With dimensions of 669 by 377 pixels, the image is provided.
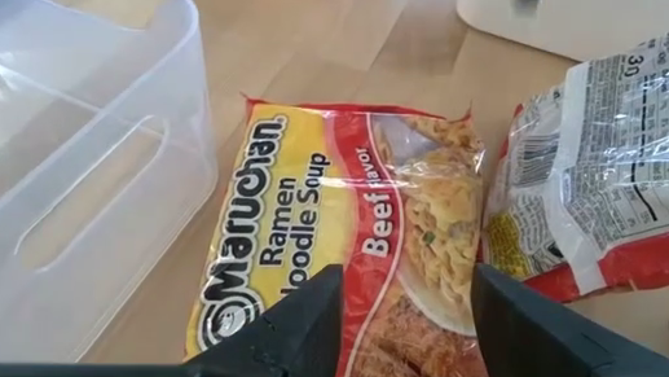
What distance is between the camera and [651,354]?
2.29 inches

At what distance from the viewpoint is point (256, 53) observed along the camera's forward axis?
26.7 cm

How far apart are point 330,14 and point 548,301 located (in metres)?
0.26

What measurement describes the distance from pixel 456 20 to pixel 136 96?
0.783 ft

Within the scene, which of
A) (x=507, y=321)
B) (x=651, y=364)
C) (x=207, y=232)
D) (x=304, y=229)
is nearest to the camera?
(x=651, y=364)

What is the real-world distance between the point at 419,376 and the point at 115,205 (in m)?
0.11

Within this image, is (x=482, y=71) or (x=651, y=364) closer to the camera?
(x=651, y=364)

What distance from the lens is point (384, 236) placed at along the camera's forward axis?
0.15m

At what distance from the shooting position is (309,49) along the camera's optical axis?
271 mm

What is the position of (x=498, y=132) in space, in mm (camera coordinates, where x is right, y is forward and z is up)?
(94, 233, 32)

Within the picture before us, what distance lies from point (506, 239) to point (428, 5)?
21.2cm

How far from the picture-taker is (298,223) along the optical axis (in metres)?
0.16

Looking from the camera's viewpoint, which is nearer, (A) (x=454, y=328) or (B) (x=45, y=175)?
(B) (x=45, y=175)

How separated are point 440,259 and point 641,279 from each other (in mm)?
63

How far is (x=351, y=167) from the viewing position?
0.563ft

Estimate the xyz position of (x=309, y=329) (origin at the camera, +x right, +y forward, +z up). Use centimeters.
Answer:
(-0.4, 7.0, -2.4)

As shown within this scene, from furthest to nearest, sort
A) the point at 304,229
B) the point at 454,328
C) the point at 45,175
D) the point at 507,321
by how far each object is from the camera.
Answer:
the point at 304,229
the point at 454,328
the point at 45,175
the point at 507,321

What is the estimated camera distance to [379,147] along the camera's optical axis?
179mm

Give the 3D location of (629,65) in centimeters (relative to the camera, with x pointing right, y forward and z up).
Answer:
(11.6, 15.7, 4.9)

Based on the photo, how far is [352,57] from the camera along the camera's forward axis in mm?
268

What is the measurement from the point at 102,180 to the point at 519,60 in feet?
0.83

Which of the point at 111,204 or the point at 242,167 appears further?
the point at 242,167

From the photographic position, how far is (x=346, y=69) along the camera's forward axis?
0.857 ft
